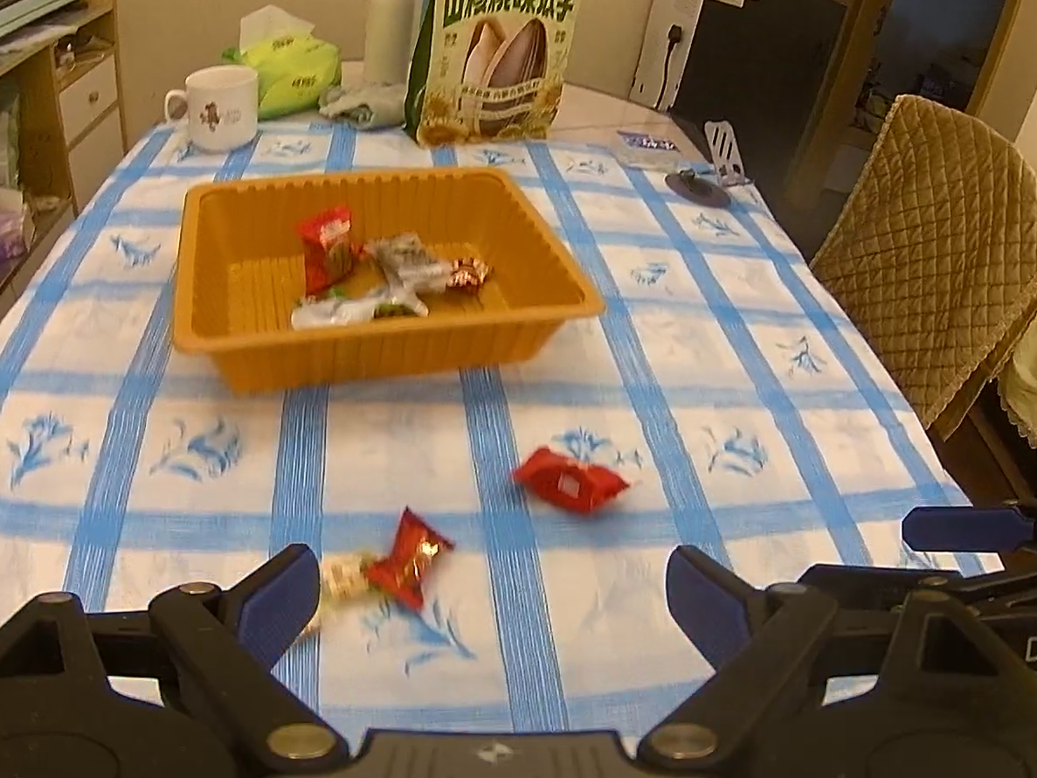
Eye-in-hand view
The red packet at (570,482) has a depth from the camera of 0.372 meters.
The camera depth at the orange tray at (223,359) is 0.372 meters.
The nearer to the camera, of the large sunflower-seed bag at (504,58) and the small red candy at (408,556), is the small red candy.
The longest visible dimension of the red packet at (570,482) is 0.060 meters.
